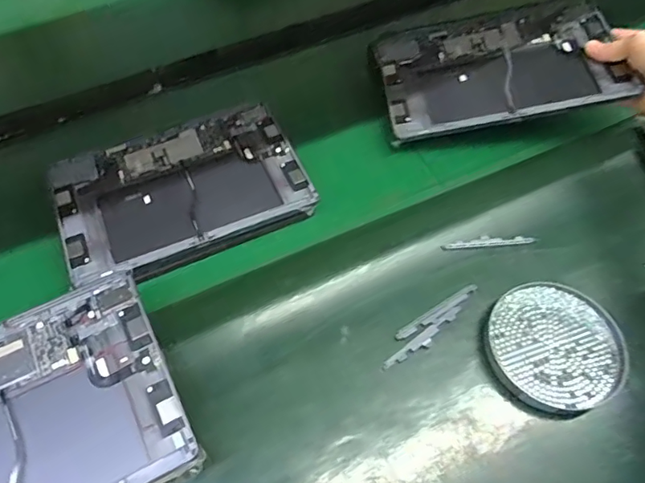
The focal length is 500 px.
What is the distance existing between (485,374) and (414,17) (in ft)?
2.044

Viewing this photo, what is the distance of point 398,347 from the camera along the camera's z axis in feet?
1.516

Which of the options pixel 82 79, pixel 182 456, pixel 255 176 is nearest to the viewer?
pixel 182 456

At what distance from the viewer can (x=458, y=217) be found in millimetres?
569

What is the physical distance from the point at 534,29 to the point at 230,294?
469mm

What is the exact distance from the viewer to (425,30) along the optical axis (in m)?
0.639

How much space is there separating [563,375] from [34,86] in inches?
43.79

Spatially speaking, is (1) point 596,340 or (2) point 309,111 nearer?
(1) point 596,340

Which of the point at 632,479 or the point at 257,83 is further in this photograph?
the point at 257,83

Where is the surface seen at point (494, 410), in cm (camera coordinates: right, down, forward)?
(14.5, 14.4, 43.9)

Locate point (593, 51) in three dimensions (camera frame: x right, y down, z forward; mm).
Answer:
(292, -206, 566)

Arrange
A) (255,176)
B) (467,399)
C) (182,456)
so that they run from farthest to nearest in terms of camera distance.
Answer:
1. (255,176)
2. (467,399)
3. (182,456)

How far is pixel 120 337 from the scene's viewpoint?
0.394 metres

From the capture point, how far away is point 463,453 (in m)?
0.422

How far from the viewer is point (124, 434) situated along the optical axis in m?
0.360

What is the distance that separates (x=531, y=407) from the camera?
435mm

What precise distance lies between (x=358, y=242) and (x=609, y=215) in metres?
0.273

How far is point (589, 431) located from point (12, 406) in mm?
456

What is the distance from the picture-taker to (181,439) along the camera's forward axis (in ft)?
1.184

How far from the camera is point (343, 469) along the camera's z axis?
1.336 feet

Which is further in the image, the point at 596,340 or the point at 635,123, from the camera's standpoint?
the point at 635,123

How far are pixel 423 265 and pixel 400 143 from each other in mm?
146

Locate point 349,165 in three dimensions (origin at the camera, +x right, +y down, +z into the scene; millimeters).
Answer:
(30, -90, 596)
